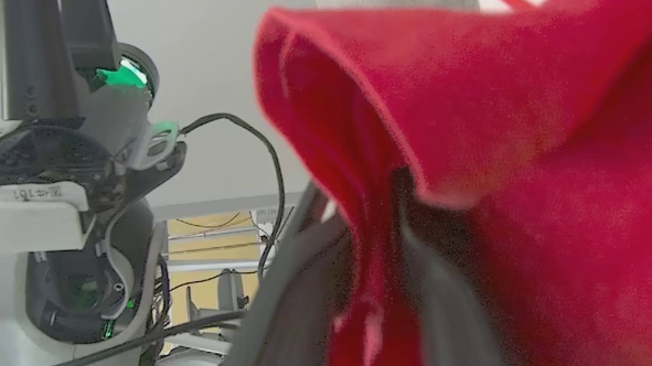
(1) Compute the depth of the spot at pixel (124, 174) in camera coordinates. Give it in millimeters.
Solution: About 221 millimeters from the camera.
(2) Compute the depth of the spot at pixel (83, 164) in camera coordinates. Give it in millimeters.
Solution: About 203 millimeters from the camera.
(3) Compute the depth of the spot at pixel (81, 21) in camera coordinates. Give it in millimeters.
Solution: About 249 millimeters from the camera.
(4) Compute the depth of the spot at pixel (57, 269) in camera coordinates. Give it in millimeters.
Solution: About 252 millimeters from the camera.
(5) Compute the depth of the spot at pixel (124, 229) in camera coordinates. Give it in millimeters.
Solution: About 262 millimeters from the camera.
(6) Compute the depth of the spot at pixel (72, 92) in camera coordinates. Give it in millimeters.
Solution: About 197 millimeters from the camera.
